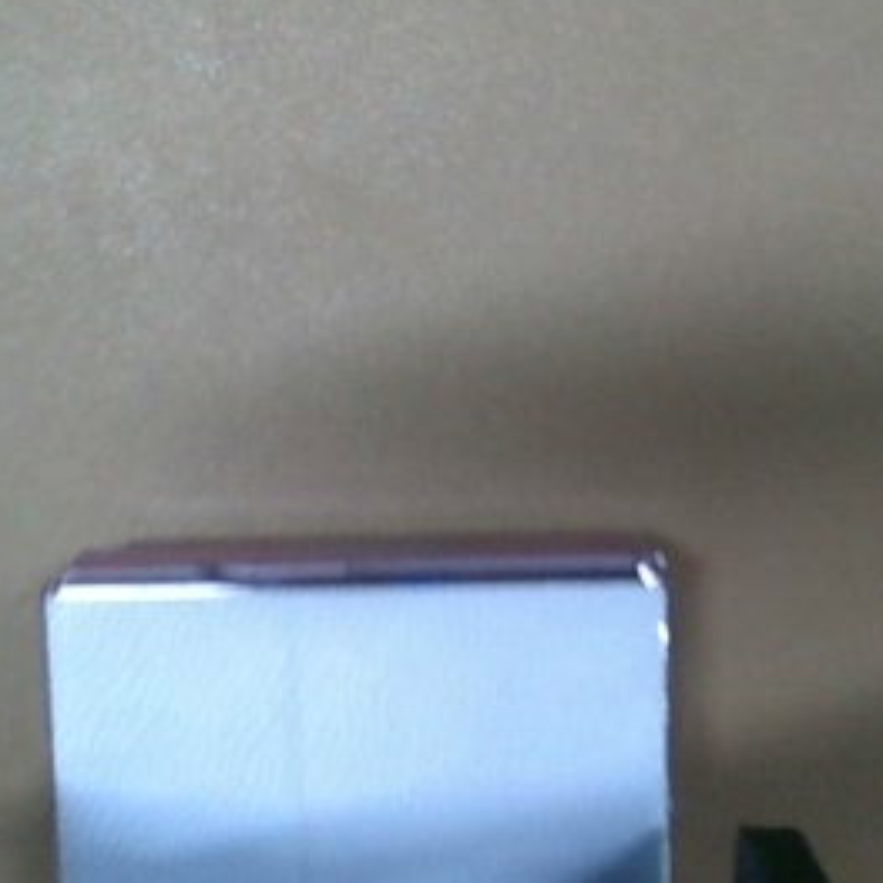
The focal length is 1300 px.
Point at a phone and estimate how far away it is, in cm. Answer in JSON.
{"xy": [364, 770], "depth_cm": 15.4}
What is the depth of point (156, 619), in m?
0.153
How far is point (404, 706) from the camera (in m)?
0.153
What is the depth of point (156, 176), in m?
0.165
